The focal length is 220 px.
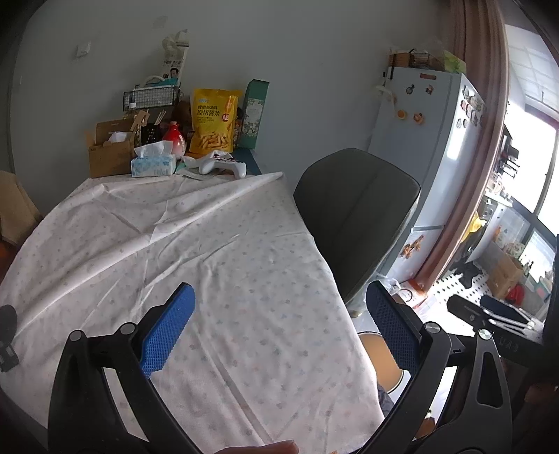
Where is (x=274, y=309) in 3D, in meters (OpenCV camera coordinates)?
(-0.006, 0.120, 0.287)

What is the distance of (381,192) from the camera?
23.61 inches

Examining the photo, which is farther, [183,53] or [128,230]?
[183,53]

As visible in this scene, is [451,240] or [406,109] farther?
[451,240]

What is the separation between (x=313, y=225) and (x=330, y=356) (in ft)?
1.973

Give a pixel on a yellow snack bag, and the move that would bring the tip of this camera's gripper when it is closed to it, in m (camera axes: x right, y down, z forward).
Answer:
[213, 121], offset (-0.263, -0.447, 0.633)

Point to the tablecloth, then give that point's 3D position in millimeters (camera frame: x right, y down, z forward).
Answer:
[196,244], at (-149, 38, 366)

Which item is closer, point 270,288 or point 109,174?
point 270,288

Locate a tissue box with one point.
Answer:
(154, 164)

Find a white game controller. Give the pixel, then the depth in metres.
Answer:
[222, 166], 0.639 metres

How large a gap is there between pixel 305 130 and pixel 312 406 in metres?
1.164

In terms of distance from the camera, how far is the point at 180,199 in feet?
1.490

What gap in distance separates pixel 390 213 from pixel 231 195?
41.9 centimetres

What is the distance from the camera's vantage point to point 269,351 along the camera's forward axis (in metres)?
0.230

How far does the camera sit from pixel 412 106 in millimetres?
837

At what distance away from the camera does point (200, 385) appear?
6.82 inches

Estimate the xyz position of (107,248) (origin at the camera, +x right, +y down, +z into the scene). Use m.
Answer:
(-0.308, 0.045, 0.293)

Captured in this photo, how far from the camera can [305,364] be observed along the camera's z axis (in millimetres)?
220

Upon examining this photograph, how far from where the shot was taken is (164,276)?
290 millimetres

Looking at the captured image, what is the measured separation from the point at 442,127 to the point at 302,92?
0.729 m

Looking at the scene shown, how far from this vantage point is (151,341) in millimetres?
62
